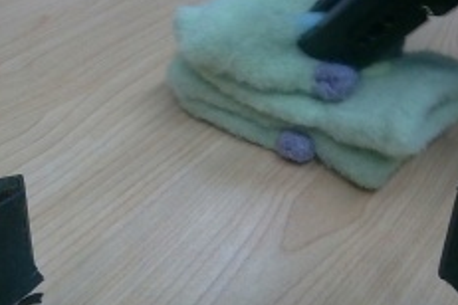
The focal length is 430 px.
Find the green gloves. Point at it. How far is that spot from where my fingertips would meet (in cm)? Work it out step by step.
Where the fingertips would meet: at (232, 209), depth: about 11.4 cm
Green gloves: at (393, 109), depth: about 14.8 cm
Ahead = object depth - fingertip depth = 14.8 - 11.4 = 3.4 cm
Right of the fingertips: about 5.9 cm
Down from the fingertips: about -3.2 cm
Distance = sqrt(ahead^2 + right^2 + down^2) = sqrt(3.4^2 + 5.9^2 + (-3.2)^2) = 7.5 cm
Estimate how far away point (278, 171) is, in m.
0.174
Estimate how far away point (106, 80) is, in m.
0.227
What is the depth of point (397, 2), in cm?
14.4
